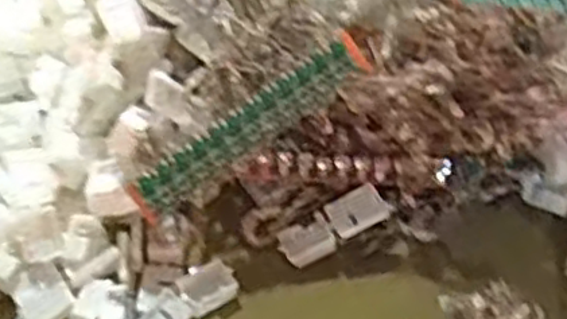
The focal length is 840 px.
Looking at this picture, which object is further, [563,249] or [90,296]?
[563,249]

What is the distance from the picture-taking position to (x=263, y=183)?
436mm

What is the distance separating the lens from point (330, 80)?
0.39 m

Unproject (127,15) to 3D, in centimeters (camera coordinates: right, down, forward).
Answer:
(-8.0, -7.4, 43.0)

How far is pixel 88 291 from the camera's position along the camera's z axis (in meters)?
0.39

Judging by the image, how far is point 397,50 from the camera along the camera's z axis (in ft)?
1.39

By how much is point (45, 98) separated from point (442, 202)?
21.1cm

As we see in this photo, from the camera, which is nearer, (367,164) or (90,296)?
(90,296)

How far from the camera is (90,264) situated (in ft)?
1.30

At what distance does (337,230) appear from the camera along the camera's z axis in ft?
1.37

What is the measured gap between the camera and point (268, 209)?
1.406ft

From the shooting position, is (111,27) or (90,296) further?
(111,27)

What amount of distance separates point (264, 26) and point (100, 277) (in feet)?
0.48

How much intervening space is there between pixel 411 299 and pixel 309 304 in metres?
0.05

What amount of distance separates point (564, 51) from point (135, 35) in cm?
21.1

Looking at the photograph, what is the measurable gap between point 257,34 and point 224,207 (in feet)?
0.31

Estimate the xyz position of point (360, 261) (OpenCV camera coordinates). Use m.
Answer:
(0.039, 0.052, 0.426)

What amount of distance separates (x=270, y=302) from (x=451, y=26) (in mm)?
157

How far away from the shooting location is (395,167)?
16.96 inches

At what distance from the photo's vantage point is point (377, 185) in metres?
0.43

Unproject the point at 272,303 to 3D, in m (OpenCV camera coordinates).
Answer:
(-0.005, 0.071, 0.408)
